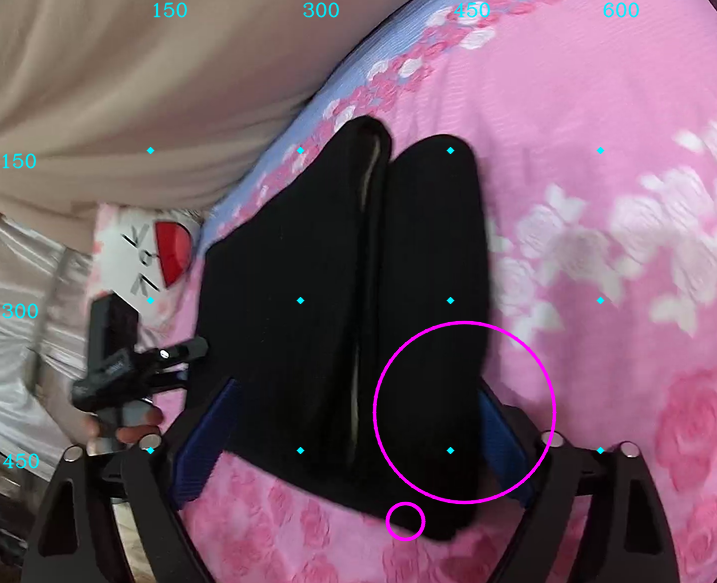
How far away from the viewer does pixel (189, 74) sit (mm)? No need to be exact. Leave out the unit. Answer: 284
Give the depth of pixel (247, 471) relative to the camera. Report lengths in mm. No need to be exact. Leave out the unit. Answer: 200
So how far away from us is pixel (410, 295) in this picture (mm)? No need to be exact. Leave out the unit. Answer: 120
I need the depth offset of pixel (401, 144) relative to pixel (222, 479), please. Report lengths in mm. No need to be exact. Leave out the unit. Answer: -31
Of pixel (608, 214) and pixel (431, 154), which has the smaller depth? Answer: pixel (608, 214)
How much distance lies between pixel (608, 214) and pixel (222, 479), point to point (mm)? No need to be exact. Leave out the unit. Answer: 334
